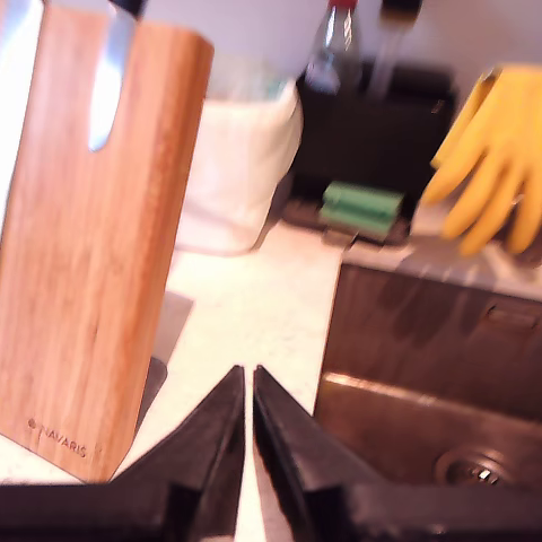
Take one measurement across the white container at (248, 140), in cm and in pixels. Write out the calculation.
Physical size ≈ 17.7 cm
Edges: (224, 254), (256, 101)
Size in pixels = √((256 - 224)² + (254 - 101)²) = 156 px
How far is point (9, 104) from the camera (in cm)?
30.9
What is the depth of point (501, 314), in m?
0.633
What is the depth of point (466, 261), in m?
0.646
